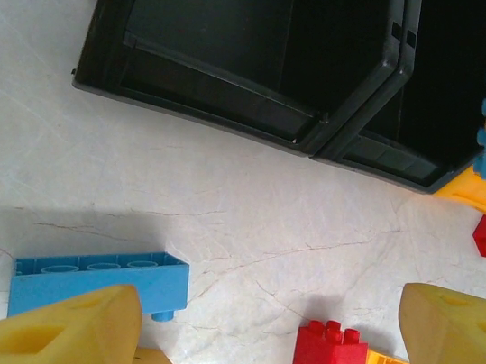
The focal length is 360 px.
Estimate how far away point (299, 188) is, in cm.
22.9
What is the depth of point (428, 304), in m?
0.078
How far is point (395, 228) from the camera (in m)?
0.287
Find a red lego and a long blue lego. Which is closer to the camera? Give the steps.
Red lego: at (330, 358), depth: about 20.2 cm
Long blue lego: at (96, 281), depth: about 13.1 cm
Depths: 13.1 < 20.2
Closer to the camera: long blue lego
